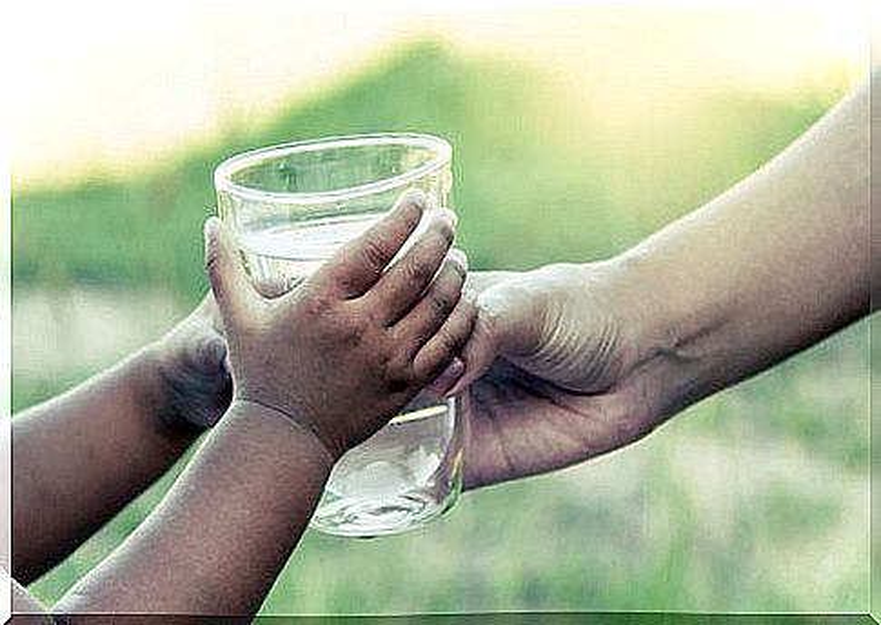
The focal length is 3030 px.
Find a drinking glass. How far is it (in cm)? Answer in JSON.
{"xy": [295, 244], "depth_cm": 106.0}
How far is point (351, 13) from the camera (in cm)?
136.0
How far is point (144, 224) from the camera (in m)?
1.361
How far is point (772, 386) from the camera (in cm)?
138.4
